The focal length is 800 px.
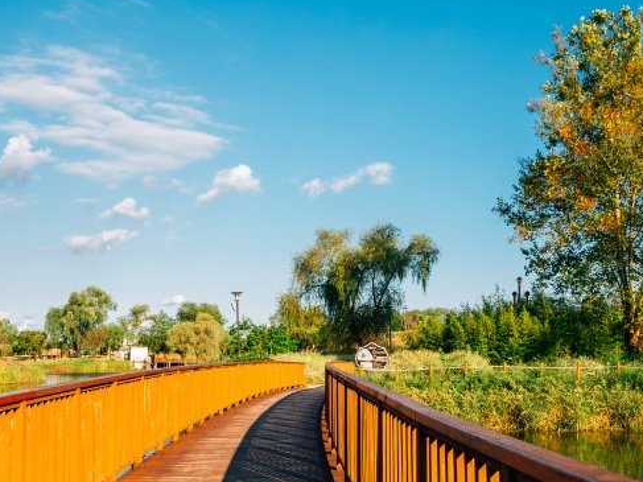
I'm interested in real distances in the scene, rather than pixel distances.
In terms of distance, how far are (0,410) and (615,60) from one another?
3298 cm

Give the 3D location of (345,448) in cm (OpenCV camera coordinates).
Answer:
(22, 195, 754)

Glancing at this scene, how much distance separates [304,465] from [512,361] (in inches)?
1149

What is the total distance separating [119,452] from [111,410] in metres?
0.65

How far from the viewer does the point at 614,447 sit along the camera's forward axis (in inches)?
864

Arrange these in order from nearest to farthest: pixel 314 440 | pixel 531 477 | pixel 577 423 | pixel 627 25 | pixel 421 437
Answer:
pixel 531 477 < pixel 421 437 < pixel 314 440 < pixel 577 423 < pixel 627 25

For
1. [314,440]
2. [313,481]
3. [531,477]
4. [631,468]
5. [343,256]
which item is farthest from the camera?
[343,256]

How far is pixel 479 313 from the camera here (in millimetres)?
43753

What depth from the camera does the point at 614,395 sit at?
83.6 ft

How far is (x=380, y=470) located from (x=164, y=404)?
5681mm

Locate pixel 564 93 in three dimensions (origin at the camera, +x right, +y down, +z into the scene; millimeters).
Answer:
(9759, -5965, 33503)

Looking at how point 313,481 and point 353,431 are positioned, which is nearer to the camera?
point 353,431

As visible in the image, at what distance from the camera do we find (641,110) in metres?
32.4

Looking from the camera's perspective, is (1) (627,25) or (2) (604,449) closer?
(2) (604,449)

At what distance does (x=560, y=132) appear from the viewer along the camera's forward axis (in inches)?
1289

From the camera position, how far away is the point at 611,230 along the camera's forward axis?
106 ft

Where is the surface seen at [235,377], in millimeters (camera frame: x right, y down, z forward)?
(-1941, 3073, 17909)

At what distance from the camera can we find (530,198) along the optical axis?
34.9 meters

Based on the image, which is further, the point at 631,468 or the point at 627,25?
the point at 627,25

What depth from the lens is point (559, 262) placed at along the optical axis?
34.0 meters

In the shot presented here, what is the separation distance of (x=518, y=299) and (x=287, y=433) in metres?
35.1

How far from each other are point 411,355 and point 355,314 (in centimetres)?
1214

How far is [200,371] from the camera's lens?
12746 millimetres
